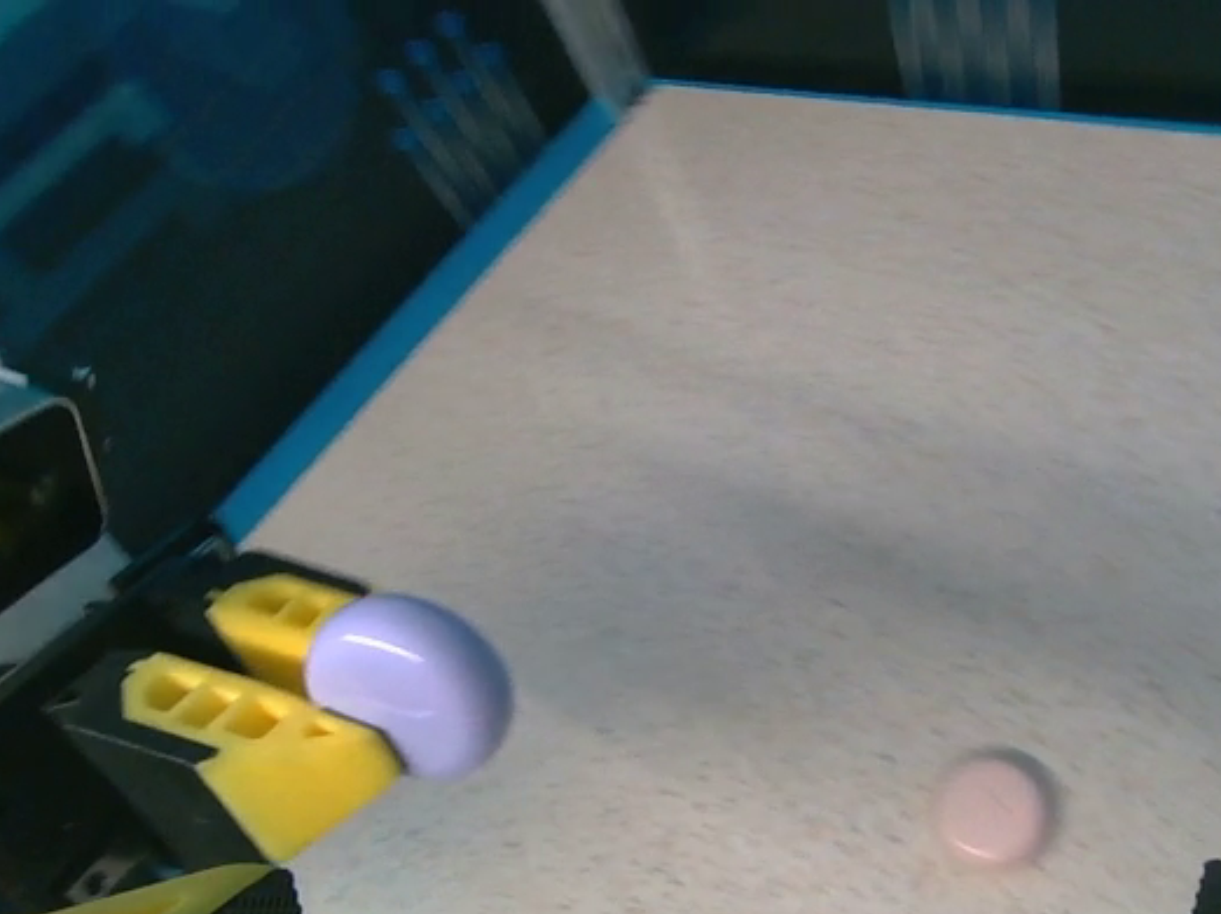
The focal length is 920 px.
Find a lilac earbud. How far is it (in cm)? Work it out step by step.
Pixel: (396, 665)
Opposite edges: (331, 617), (499, 743)
Apparent size = sqrt((499 - 331)^2 + (743 - 617)^2) = 210 px
Physical size ≈ 4.7 cm
Depth = focal length * physical size / apparent size = 920 * 4.7 / 210 = 20.6 cm
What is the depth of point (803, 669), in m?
0.473
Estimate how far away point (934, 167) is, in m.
0.644
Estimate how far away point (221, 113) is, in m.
0.657
